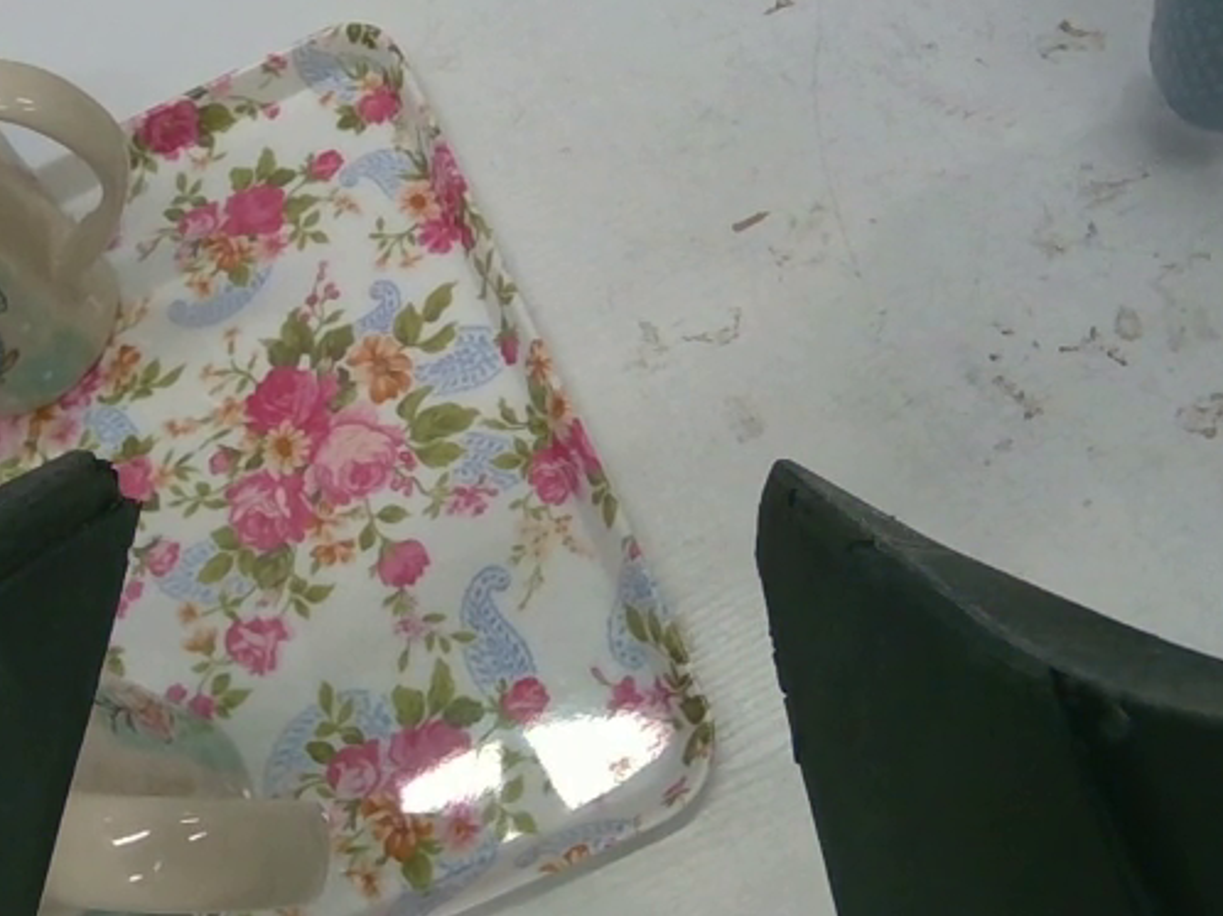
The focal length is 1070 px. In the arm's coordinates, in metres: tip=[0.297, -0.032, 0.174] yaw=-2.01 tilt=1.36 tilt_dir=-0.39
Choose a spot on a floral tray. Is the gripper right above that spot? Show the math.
Floral tray: pixel (391, 602)
Spot straight below the gripper: (580, 687)
Offset right in the image ≈ -0.055 m
Offset up in the image ≈ 0.025 m
Image right, in the arm's axes = (cos(yaw), sin(yaw)) = (cos(-2.01), sin(-2.01)) = (-0.425, -0.905)
Image up, in the arm's axes = (-sin(yaw), cos(yaw)) = (0.905, -0.425)
Move = offset right × image right + offset up × image up = -0.055 × (-0.425, -0.905) + 0.025 × (0.905, -0.425) = (0.046, 0.039) m
Goal = tip + move = (0.297, -0.032) + (0.046, 0.039) = (0.343, 0.007) m
Distance to move = √(0.046² + 0.039²) = 0.060 m
Lined up (within 0.02 m)? 0.060 ≥ 0.02, so no
